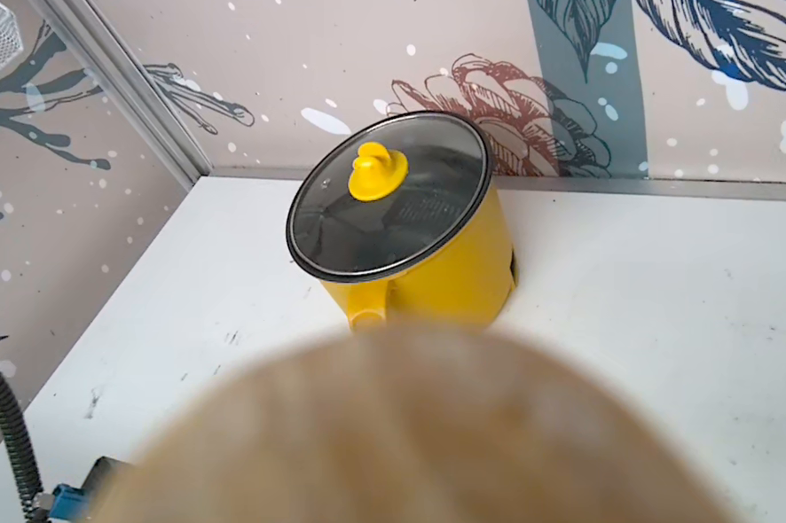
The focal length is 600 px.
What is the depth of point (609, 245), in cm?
51.6
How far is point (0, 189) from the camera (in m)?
0.692
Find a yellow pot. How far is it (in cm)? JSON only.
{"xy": [396, 224], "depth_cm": 43.5}
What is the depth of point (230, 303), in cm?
65.8
